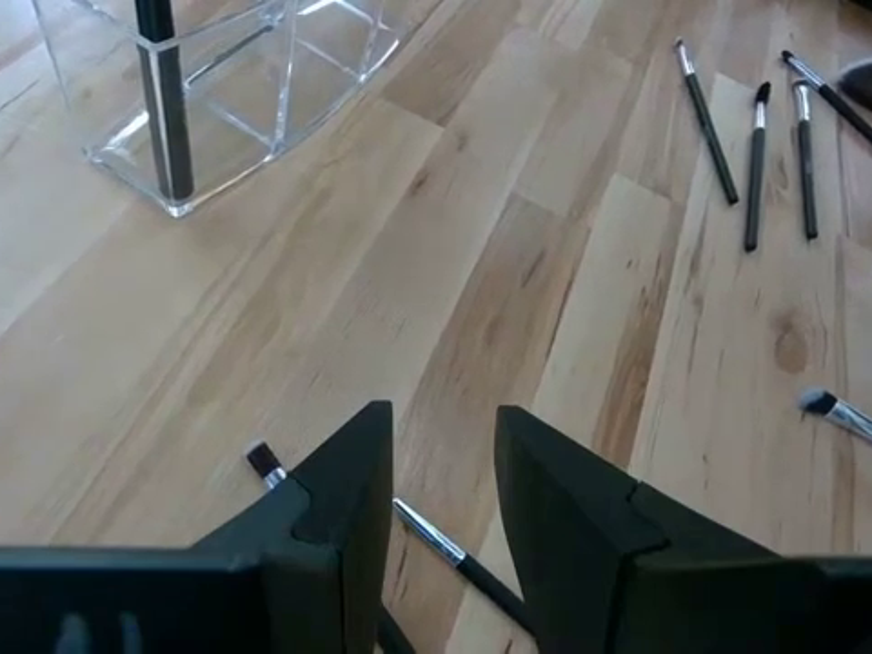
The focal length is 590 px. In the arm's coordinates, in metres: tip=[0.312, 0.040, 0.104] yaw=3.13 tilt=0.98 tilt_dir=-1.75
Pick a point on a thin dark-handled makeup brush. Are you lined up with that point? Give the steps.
Thin dark-handled makeup brush: at (767, 88)
Going straight down, the gripper lands at: (361, 563)
Offset right in the image ~ 0.252 m
Offset up in the image ~ 0.306 m
Image right, in the arm's axes = (cos(yaw), sin(yaw)) = (cos(3.13), sin(3.13)) = (-1.000, 0.012)
Image up, in the arm's axes = (-sin(yaw), cos(yaw)) = (-0.012, -1.000)
Move = offset right * image right + offset up * image up = 0.252 * (-1.000, 0.012) + 0.306 * (-0.012, -1.000) = (-0.256, -0.303) m
Goal = tip + move = (0.312, 0.040) + (-0.256, -0.303) = (0.056, -0.263) m
Distance to move = sqrt((-0.256)**2 + (-0.303)**2) = 0.397 m
Lined up (within 0.02 m)? 0.397 >= 0.02, so no
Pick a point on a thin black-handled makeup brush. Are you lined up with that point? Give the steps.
Thin black-handled makeup brush: at (820, 402)
Going straight down, the gripper lands at: (361, 563)
Offset right in the image ~ 0.203 m
Offset up in the image ~ 0.077 m
Image right, in the arm's axes = (cos(yaw), sin(yaw)) = (cos(3.13), sin(3.13)) = (-1.000, 0.012)
Image up, in the arm's axes = (-sin(yaw), cos(yaw)) = (-0.012, -1.000)
Move = offset right * image right + offset up * image up = 0.203 * (-1.000, 0.012) + 0.077 * (-0.012, -1.000) = (-0.204, -0.075) m
Goal = tip + move = (0.312, 0.040) + (-0.204, -0.075) = (0.108, -0.035) m
Distance to move = sqrt((-0.204)**2 + (-0.075)**2) = 0.217 m
Lined up (within 0.02 m)? 0.217 >= 0.02, so no
